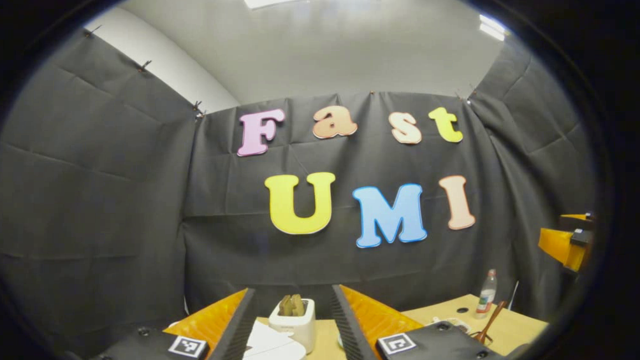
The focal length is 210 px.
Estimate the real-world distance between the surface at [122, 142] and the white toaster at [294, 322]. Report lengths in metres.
1.133 metres.
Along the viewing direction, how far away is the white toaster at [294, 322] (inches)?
18.1 inches.
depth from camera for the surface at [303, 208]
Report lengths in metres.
0.950 metres.
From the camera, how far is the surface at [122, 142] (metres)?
0.613 metres.
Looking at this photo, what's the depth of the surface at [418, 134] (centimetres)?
103.5 centimetres.
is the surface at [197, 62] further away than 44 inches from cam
Yes.
